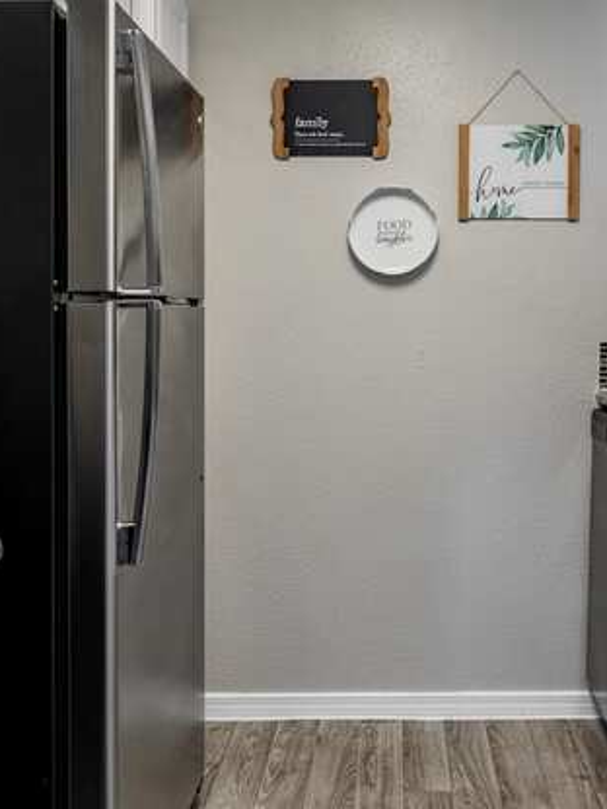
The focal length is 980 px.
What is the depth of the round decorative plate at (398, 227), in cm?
283.0
